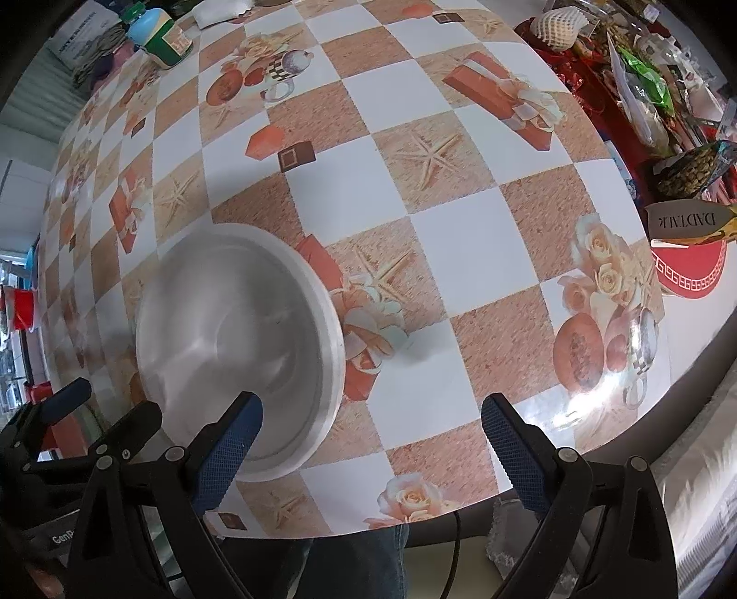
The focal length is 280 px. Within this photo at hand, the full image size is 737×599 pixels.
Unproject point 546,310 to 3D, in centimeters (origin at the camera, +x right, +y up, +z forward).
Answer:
(12.7, 0.1, 18.5)

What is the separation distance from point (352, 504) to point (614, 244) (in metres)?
0.309

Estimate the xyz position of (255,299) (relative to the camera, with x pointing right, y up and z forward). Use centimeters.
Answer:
(-8.2, 0.8, 18.7)

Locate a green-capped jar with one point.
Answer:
[161, 36]

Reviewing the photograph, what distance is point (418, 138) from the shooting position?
0.195 metres

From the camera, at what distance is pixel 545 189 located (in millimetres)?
181

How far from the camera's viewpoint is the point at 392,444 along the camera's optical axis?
0.653 ft

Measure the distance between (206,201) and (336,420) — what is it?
0.218m

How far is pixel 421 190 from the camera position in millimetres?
195

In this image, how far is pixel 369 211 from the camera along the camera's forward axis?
0.654 feet

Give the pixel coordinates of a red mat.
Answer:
[691, 272]

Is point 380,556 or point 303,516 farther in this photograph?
point 380,556

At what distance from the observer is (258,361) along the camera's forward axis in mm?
192

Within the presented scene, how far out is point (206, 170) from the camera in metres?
0.212

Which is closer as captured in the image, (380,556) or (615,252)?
(615,252)

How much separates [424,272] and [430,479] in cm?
15.9

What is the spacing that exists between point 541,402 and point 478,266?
0.115 metres

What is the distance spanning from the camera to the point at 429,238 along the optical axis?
7.69 inches
